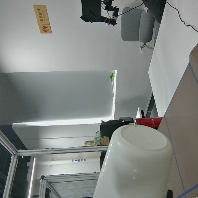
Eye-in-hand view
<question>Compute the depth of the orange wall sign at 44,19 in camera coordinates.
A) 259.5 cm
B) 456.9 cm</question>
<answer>A)</answer>
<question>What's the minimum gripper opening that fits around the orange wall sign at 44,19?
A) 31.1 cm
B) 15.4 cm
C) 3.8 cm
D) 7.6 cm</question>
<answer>B)</answer>
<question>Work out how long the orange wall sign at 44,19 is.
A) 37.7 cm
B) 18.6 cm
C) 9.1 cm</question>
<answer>A)</answer>
